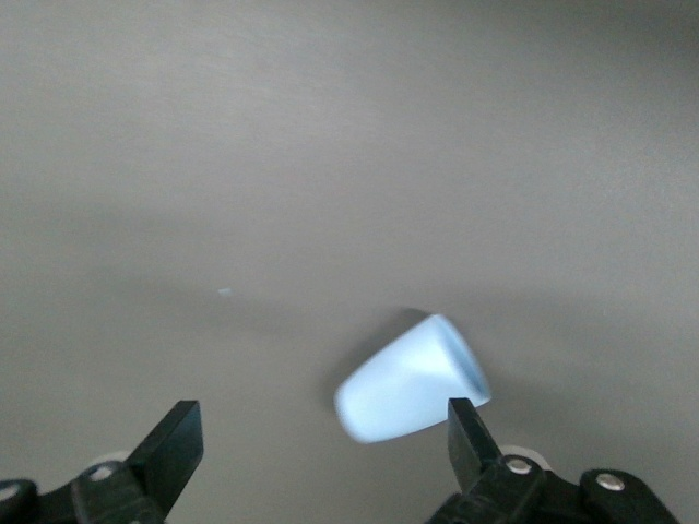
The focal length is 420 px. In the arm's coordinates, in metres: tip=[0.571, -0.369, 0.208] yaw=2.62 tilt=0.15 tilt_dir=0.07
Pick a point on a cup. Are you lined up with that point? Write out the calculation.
Cup: at (410, 380)
Spot straight below the gripper: (371, 294)
Gap right in the picture ≈ 0.034 m
Gap up in the picture ≈ -0.071 m
Picture right, in the arm's axes = (cos(yaw), sin(yaw)) = (cos(2.62), sin(2.62)) = (-0.867, 0.498)
Picture up, in the arm's axes = (-sin(yaw), cos(yaw)) = (-0.498, -0.867)
Move = gap right × picture right + gap up × picture up = 0.034 × (-0.867, 0.498) + (-0.071) × (-0.498, -0.867) = (0.006, 0.078) m
Target = tip + move = (0.571, -0.369) + (0.006, 0.078) = (0.577, -0.291) m
Distance to move = √(0.006² + 0.078²) = 0.078 m
Lined up (within 0.02 m)? 0.078 ≥ 0.02, so no
